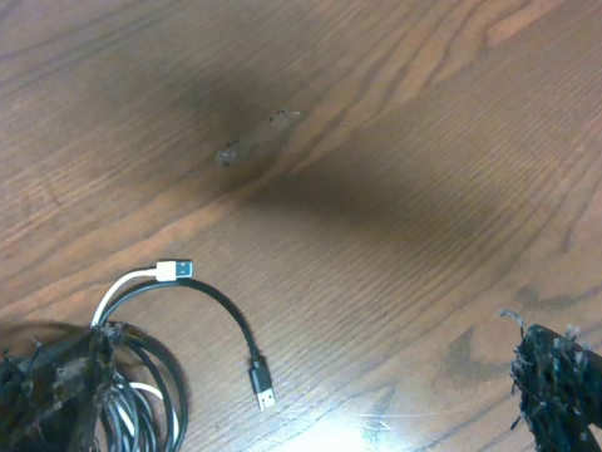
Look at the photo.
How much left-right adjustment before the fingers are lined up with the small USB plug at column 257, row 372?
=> My estimate is 4 cm left.
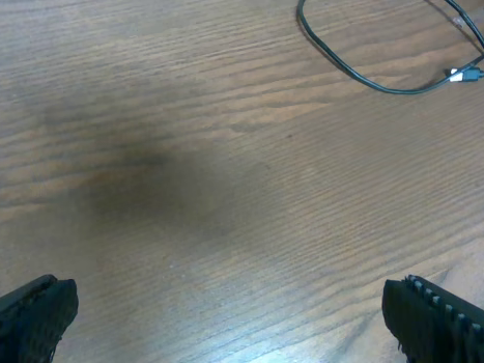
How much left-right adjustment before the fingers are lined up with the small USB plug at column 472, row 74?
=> My estimate is 26 cm right.
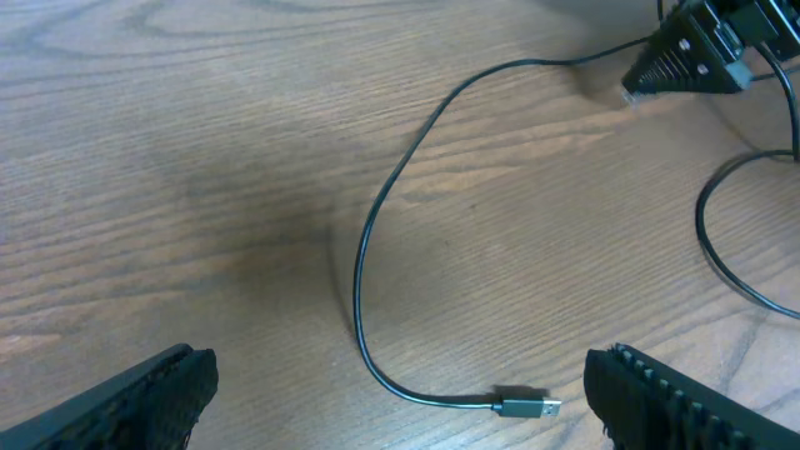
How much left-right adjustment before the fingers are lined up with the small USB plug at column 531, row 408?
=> My estimate is 8 cm right.
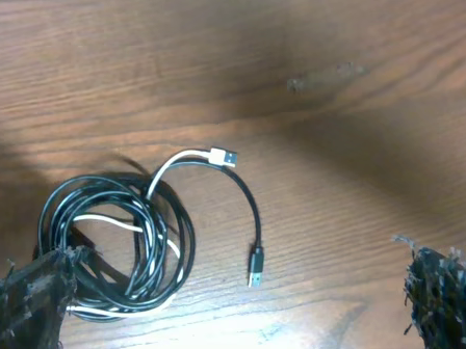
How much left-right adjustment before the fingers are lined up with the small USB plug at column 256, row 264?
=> My estimate is 2 cm right.
